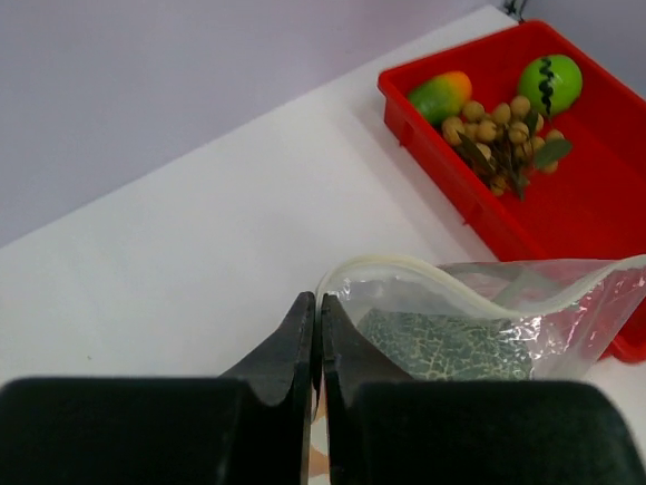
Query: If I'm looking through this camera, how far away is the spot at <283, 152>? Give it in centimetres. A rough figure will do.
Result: roughly 60 centimetres
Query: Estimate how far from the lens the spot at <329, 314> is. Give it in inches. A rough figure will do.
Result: roughly 5 inches
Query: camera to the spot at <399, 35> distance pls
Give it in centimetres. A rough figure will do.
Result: roughly 70 centimetres
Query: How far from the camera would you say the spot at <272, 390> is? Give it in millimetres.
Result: roughly 69 millimetres
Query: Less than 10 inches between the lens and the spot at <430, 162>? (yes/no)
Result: no
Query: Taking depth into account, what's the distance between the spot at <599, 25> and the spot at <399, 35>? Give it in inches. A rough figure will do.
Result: roughly 14 inches
